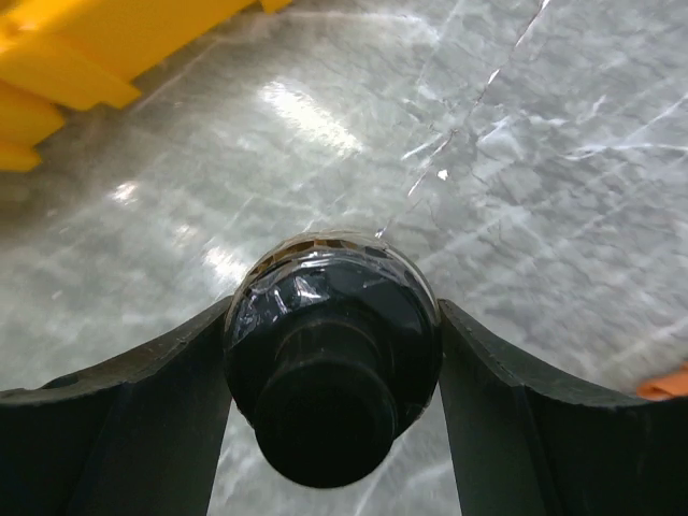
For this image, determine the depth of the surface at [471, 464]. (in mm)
Somewhere near 98 mm.

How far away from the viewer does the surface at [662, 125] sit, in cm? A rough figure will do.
I'd say 22 cm.

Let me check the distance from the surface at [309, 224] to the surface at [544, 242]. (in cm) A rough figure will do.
approx 13 cm

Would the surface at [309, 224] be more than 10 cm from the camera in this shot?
yes

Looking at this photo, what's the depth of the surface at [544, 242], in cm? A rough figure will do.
It's about 23 cm away.

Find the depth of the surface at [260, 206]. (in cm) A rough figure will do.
22 cm.

